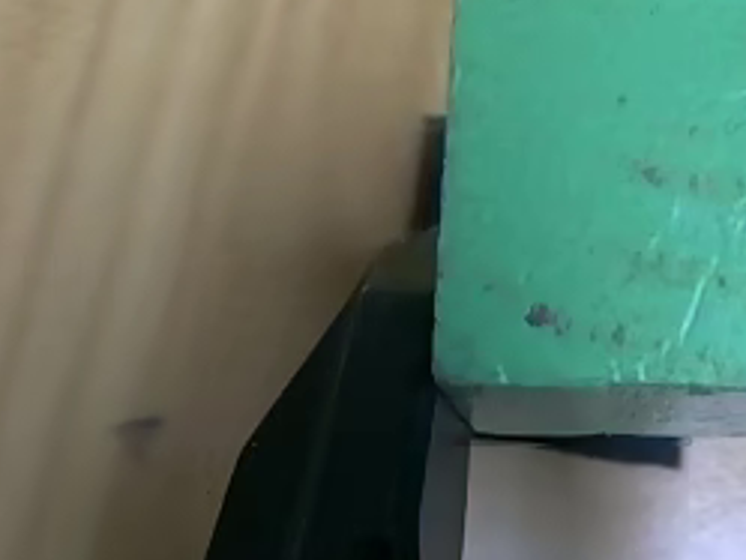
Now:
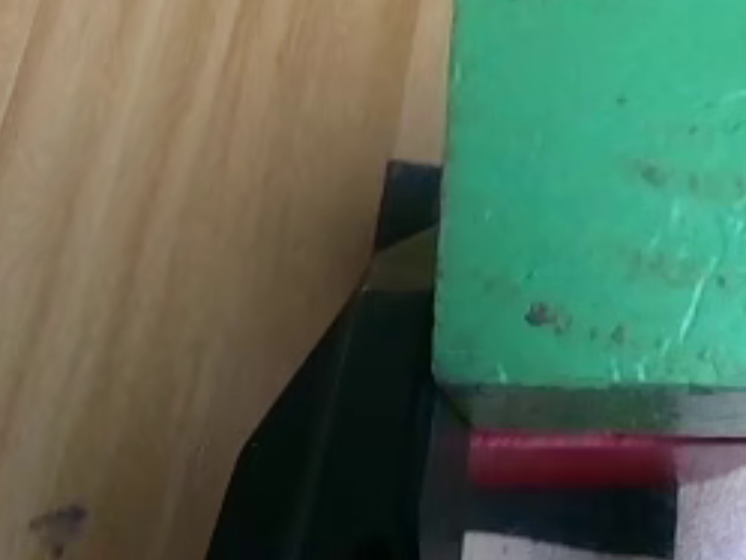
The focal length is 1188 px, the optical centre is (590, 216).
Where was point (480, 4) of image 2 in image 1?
moved
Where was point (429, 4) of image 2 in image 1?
out of view
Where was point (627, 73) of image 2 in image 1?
moved
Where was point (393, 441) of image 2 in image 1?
on the gripper
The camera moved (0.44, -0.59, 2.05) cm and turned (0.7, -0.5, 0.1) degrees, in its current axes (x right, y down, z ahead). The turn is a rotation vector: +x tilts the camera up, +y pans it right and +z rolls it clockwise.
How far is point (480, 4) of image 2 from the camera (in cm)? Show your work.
In image 1: it moved, so can't triangulate
Estimated depth ≈ 9.4 cm
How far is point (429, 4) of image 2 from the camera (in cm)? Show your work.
In image 1: out of view, so can't triangulate
Estimated depth ≈ 19.1 cm
